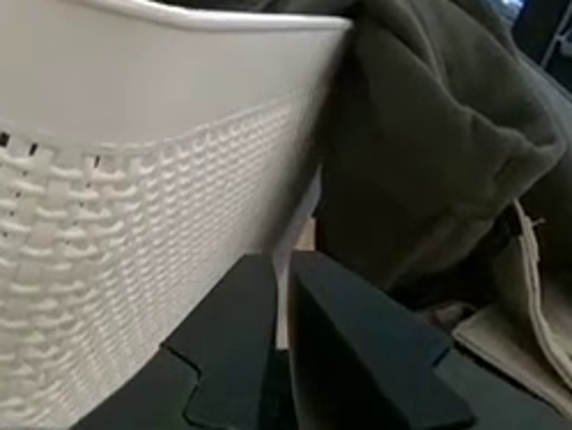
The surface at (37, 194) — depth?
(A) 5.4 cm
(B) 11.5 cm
B
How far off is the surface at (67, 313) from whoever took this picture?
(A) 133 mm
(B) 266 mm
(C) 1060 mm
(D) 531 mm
A
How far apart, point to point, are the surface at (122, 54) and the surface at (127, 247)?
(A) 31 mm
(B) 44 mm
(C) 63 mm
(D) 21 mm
B
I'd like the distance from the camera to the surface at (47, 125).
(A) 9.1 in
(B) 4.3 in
B
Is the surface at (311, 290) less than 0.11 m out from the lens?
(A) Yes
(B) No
A
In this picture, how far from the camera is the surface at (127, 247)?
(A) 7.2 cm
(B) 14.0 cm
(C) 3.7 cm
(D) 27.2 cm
B
